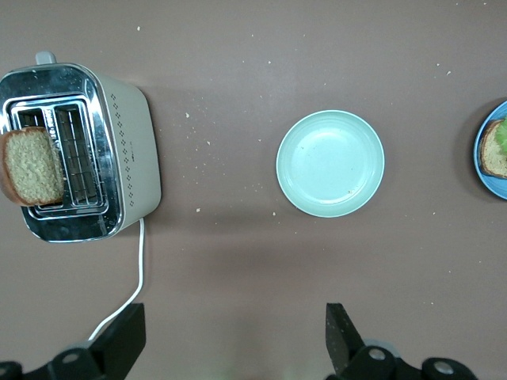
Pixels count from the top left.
the toaster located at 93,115 depth	41.1 cm
the bread located at 30,165 depth	40.6 cm
lateral correction for the bread located at 30,165	Left 29.1 cm
the toaster in-plane TCP correction	Left 20.9 cm; up 14.5 cm
